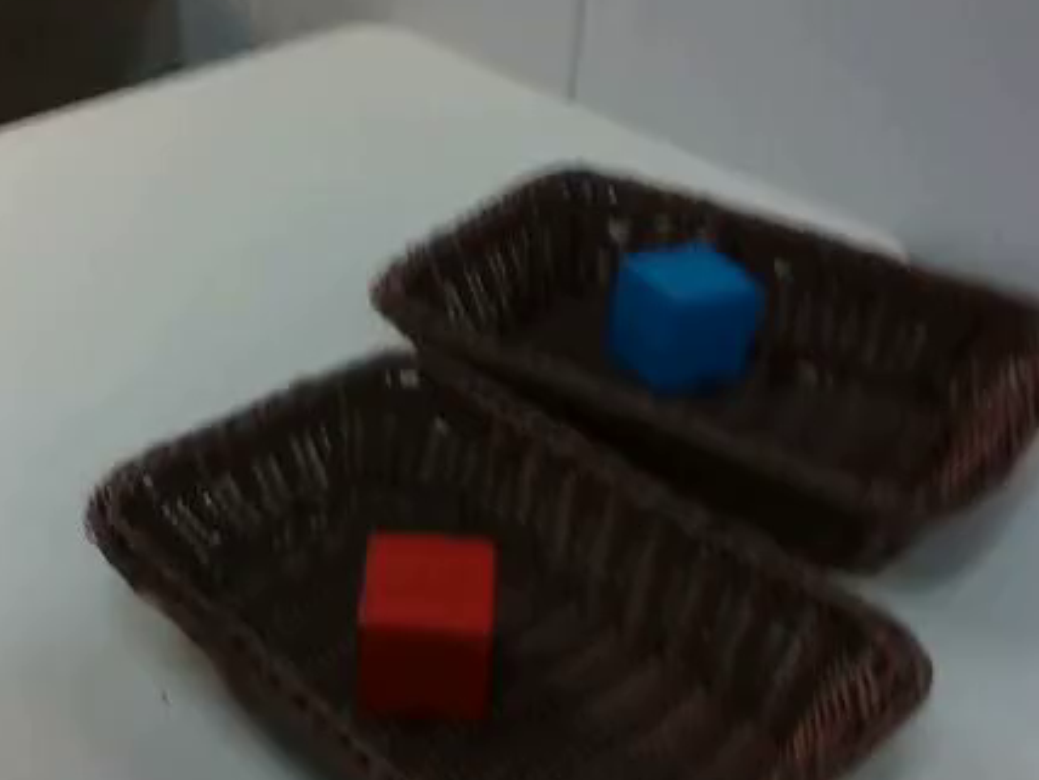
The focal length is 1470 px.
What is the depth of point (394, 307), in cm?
68.5
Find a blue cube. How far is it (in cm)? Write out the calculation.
Position in the image: (685, 307)
Edges: (610, 319), (761, 319)
Apparent size = 761 - 610 = 151 px
Actual size ≈ 7.0 cm
Depth = focal length * actual size / apparent size = 1470 * 7.0 / 151 = 68.1 cm
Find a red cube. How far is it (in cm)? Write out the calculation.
Position in the image: (428, 598)
Edges: (421, 719), (431, 534)
Apparent size = sqrt((431 - 421)^2 + (719 - 534)^2) = 185 px
Actual size ≈ 7.0 cm
Depth = focal length * actual size / apparent size = 1470 * 7.0 / 185 = 55.6 cm
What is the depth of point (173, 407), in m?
0.749
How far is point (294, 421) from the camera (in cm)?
63.9
